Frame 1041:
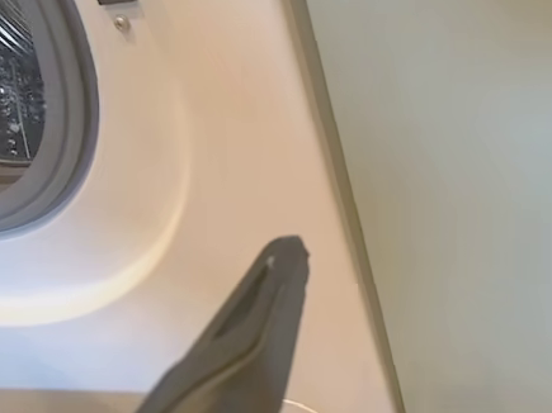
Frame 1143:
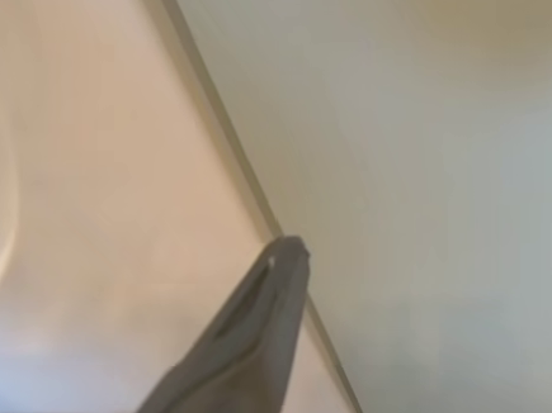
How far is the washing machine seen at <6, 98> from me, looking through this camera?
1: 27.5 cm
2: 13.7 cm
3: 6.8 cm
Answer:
1
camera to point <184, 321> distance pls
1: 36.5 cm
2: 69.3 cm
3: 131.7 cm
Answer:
1
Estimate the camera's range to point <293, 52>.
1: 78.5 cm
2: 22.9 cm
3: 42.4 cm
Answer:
2
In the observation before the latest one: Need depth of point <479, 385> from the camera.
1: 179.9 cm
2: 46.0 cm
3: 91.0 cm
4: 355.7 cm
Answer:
2
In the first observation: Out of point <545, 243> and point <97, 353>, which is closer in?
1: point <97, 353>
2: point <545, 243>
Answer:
2
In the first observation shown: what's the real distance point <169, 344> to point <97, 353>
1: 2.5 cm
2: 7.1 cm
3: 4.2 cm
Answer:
2
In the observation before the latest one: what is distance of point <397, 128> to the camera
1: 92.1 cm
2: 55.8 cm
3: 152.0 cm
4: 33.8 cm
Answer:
4
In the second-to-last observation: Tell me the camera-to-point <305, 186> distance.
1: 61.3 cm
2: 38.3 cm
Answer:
2
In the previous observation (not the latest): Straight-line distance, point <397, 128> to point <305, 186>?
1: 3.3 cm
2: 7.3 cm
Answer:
2
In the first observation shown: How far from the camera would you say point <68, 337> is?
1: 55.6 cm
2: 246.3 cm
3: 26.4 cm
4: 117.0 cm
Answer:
1
